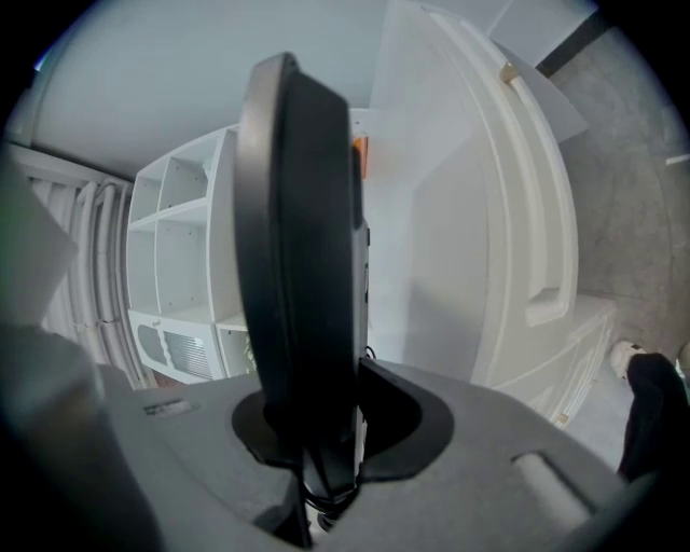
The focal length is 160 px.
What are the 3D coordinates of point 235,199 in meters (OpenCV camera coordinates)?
(-0.036, -0.025, 0.044)

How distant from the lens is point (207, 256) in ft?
1.386

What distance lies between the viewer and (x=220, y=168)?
0.415 metres

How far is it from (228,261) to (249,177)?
0.622m

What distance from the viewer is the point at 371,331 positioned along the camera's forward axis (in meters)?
0.429

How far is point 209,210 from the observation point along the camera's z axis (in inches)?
16.15

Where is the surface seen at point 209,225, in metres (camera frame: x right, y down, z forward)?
(-0.433, -0.163, 0.415)

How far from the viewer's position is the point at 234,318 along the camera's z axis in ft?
1.655

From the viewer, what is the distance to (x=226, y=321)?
0.468 metres

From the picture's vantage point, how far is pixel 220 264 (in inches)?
18.75

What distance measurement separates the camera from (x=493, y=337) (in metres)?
0.082

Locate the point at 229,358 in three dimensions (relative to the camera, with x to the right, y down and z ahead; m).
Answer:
(-0.411, 0.286, 0.465)

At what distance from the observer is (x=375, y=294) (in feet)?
1.300
